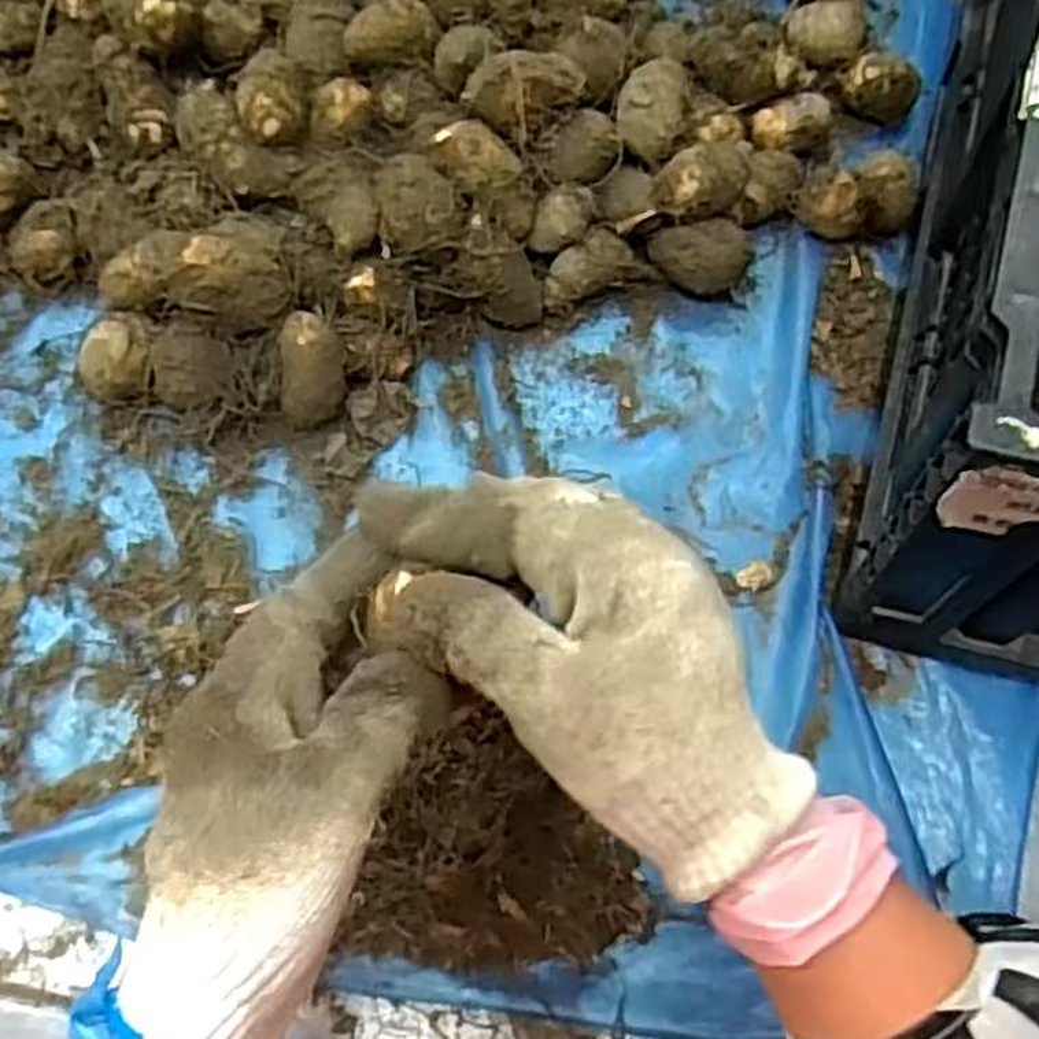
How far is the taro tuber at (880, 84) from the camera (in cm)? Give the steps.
Edges: (838, 87), (921, 87)
Real span ≈ 4.8 cm
Apparent span = 921 - 838 = 83 px
Focal length ≈ 960 px
Distance from the camera = focal length * real span / apparent span = 960 * 4.8 / 83 = 55.5 cm
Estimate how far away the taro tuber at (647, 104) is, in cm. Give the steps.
Edges: (653, 59), (653, 164)
Real span ≈ 5.4 cm
Apparent span = 164 - 59 = 105 px
Distance from the camera = focal length * real span / apparent span = 960 * 5.4 / 105 = 49.4 cm
